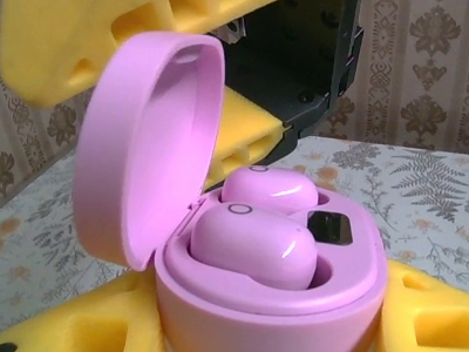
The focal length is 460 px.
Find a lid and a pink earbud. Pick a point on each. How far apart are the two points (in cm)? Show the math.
Lid: at (128, 147), depth: about 5.8 cm
Pink earbud: at (255, 243), depth: about 6.8 cm
Offset in the image plane: about 2.2 cm
Depth offset = 6.8 - 5.8 = 1.0 cm
Distance = sqrt(offset in the image plane^2 + depth offset^2) = sqrt(2.2^2 + 1.0^2) = 2.4 cm
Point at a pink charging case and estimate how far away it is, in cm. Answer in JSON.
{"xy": [260, 340], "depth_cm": 6.1}
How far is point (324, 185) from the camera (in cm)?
60.4
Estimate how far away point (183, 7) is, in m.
0.10
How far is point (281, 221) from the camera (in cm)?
7.2
